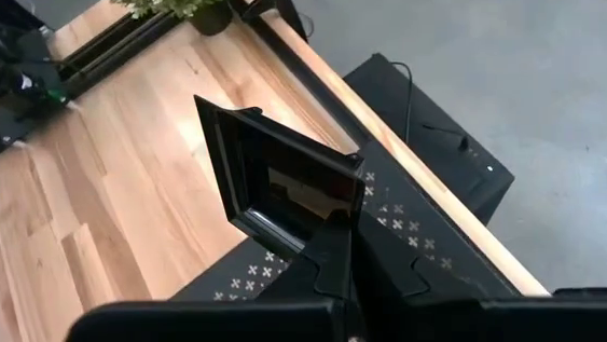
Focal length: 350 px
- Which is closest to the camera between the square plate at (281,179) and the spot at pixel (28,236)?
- The square plate at (281,179)
